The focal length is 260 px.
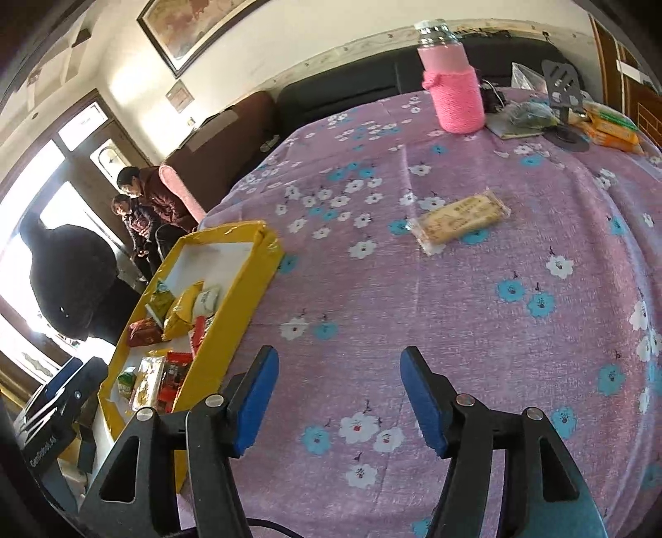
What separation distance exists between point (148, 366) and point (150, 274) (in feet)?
8.152

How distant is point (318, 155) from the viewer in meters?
0.435

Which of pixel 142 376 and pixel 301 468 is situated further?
pixel 142 376

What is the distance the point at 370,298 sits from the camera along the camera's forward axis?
207 millimetres

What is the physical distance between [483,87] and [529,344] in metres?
0.409

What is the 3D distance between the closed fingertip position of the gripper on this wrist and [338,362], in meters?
0.060

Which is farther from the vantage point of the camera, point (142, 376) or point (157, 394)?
point (142, 376)

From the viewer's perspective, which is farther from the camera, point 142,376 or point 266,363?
point 142,376

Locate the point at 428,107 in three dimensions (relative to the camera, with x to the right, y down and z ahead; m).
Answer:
(0.180, -0.349, 0.390)

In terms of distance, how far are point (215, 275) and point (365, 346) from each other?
0.788 ft

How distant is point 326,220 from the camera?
29.4cm

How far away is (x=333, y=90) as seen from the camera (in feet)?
3.799

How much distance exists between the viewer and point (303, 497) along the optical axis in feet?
0.420

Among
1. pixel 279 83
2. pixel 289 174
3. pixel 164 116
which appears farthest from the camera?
pixel 164 116

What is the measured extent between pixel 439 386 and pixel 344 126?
0.569m

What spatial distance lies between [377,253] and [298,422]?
159 millimetres

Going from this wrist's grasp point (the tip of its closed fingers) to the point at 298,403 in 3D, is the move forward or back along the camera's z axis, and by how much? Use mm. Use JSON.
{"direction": "forward", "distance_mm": 47}

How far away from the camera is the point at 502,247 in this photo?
178 mm

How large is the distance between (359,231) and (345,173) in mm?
118

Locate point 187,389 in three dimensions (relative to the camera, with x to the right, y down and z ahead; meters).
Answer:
(-0.128, 0.089, 0.177)

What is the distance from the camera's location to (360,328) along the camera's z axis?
0.194 metres

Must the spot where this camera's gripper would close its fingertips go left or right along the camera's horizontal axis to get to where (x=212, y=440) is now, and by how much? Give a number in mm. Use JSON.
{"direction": "left", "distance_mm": 34}

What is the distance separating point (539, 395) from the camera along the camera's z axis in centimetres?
10.9

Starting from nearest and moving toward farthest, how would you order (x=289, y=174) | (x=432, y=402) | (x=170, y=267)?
(x=432, y=402), (x=170, y=267), (x=289, y=174)

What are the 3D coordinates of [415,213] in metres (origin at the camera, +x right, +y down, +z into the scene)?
(0.077, -0.071, 0.237)

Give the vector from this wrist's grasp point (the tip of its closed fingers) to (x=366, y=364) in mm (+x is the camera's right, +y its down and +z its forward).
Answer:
(19, 20, 46)

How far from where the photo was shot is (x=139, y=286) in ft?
7.784
